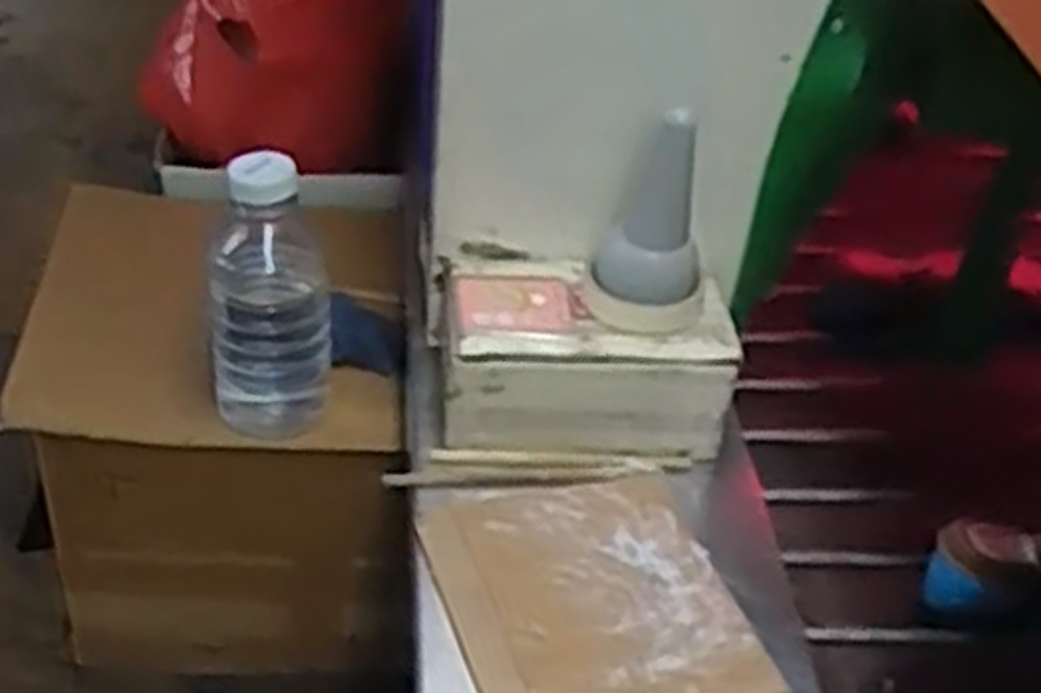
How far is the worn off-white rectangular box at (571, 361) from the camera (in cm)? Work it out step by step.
Edges: (442, 347), (740, 361)
Actual size ≈ 21.1 cm
Apparent size = sqrt((740 - 442)^2 + (361 - 347)^2) = 298 px
Focal length ≈ 1320 px
Distance from the camera = focal length * actual size / apparent size = 1320 * 21.1 / 298 = 93.5 cm
